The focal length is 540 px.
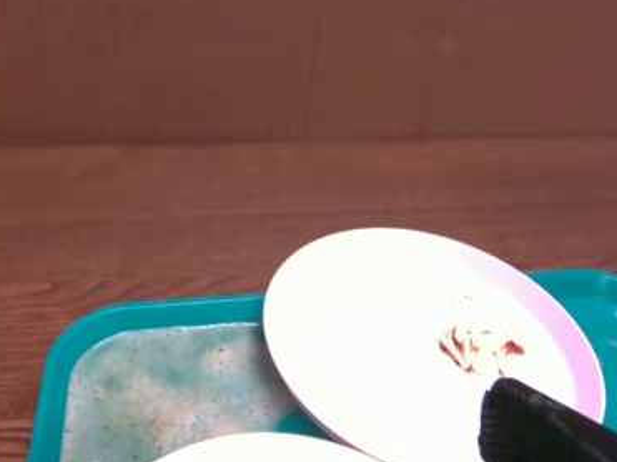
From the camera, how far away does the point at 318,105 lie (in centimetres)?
62.2

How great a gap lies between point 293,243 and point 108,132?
28.2 cm

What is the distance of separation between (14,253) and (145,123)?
243 mm

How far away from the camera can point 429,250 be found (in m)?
0.39

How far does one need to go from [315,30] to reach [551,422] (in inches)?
21.40

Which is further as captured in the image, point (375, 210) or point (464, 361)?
point (375, 210)

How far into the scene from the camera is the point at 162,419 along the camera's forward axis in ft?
0.92

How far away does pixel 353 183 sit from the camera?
0.56m

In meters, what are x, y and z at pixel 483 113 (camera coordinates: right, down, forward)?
(0.204, -0.140, 0.676)

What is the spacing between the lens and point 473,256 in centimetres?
39.0

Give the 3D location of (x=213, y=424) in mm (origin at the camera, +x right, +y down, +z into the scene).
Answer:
(-50, 102, 283)

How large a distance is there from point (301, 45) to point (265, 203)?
0.628 feet

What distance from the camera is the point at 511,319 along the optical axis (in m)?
0.36

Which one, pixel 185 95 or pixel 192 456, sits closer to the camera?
pixel 192 456

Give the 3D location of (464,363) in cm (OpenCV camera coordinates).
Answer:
(9.1, 7.8, 34.3)

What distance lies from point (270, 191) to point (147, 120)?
0.18 m

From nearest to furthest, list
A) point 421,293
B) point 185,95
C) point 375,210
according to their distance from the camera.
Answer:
point 421,293 < point 375,210 < point 185,95

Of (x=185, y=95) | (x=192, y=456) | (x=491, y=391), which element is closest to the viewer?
(x=491, y=391)

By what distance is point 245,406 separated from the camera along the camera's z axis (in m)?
0.30

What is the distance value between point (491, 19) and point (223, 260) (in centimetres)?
40.8

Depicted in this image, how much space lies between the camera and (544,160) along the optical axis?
64.7 cm

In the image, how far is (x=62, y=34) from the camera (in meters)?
0.52

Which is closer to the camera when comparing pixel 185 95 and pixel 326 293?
pixel 326 293
